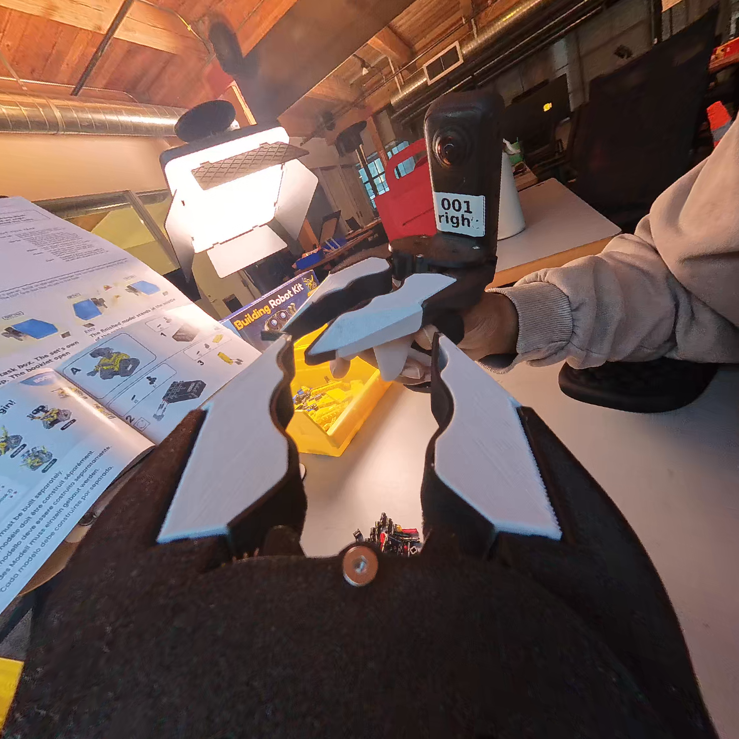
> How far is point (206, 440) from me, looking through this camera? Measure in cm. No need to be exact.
8
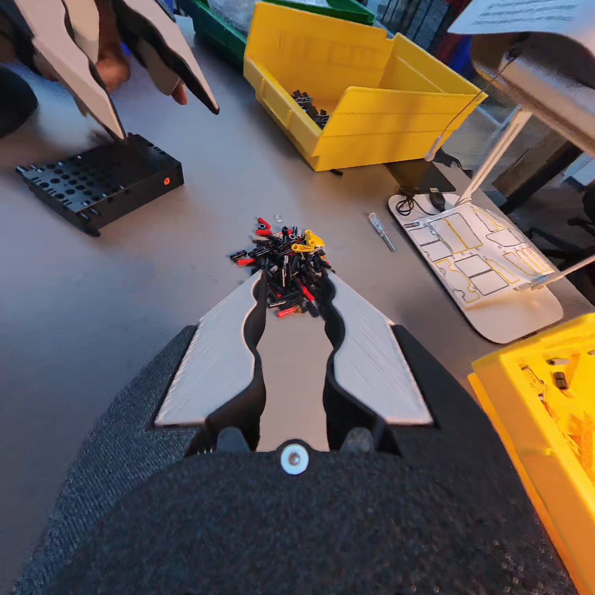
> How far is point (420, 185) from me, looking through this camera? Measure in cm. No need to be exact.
39
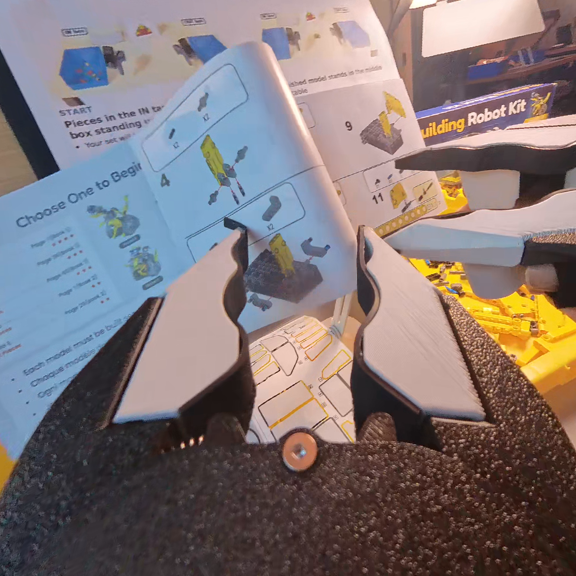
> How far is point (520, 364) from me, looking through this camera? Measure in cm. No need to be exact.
29
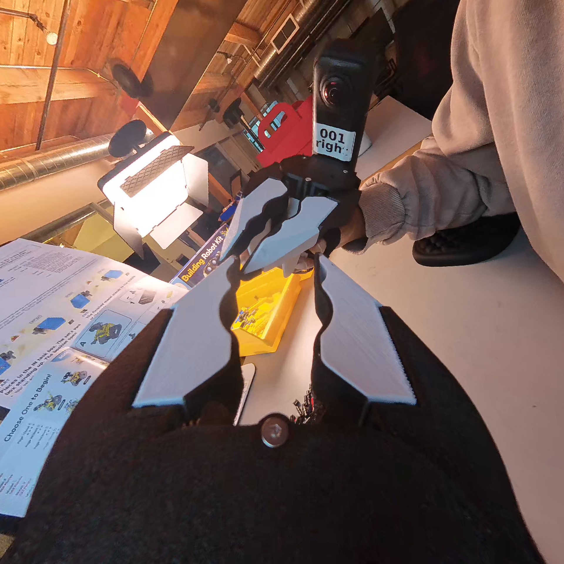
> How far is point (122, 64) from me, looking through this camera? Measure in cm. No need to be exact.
321
